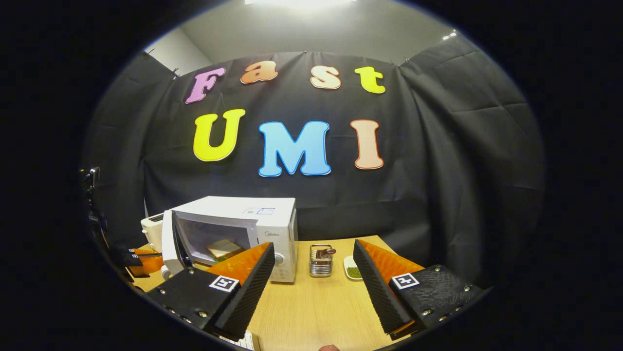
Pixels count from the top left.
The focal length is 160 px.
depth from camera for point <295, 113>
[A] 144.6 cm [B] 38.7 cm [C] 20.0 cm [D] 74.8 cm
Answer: [D]
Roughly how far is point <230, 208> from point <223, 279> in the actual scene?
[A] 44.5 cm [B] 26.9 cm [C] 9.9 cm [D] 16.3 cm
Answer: [A]
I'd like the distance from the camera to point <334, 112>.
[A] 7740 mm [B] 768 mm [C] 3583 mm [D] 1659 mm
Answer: [B]
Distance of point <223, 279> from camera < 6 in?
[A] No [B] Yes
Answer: [B]
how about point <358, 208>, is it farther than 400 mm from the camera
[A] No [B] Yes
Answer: [B]
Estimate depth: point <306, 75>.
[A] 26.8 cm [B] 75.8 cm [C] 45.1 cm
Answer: [B]
